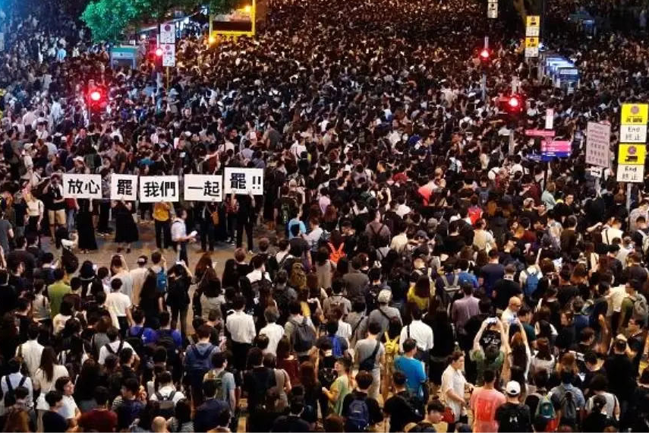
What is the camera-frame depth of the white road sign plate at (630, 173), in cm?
1721.9
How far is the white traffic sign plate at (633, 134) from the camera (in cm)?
1717.2
